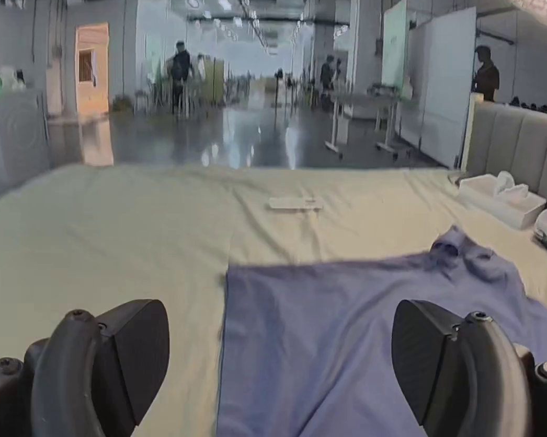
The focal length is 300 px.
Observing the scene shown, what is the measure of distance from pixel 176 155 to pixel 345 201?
9.127 ft

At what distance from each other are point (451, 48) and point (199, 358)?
3634 mm

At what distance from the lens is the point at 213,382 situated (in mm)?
364

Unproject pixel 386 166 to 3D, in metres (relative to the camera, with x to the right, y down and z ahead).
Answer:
(1.242, -0.553, 3.081)

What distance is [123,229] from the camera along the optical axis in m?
0.703

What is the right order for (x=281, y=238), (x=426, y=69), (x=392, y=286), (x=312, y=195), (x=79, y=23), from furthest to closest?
(x=79, y=23) > (x=426, y=69) > (x=312, y=195) > (x=281, y=238) > (x=392, y=286)

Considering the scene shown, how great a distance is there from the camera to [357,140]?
13.788ft

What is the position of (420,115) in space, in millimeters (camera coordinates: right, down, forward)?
(2006, -1360, 3546)

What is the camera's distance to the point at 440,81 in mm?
2892

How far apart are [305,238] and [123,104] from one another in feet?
22.945

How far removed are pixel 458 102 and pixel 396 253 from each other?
2.820 metres

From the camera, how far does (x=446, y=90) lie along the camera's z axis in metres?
2.790

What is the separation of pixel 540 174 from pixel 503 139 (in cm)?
25.7

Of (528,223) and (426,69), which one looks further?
(426,69)

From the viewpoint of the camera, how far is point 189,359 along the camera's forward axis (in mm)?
395

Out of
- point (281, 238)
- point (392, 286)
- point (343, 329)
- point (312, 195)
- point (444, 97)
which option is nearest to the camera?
point (343, 329)

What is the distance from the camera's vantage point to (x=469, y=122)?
1183mm

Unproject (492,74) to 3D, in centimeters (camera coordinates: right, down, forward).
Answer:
(326.9, -200.4, 323.1)

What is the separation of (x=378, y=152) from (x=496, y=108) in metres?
2.700

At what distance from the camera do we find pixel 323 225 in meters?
0.781

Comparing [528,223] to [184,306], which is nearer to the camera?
[184,306]

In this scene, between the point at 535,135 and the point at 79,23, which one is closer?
the point at 535,135

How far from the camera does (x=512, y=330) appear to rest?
40.2 centimetres
